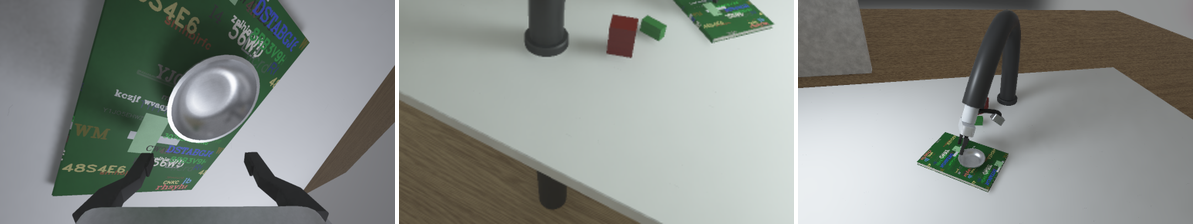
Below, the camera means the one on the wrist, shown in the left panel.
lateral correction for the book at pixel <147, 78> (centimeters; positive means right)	-3.9
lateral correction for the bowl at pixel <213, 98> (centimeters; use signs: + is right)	+1.3
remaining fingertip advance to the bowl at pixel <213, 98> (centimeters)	3.1
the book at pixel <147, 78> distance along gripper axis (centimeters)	0.8
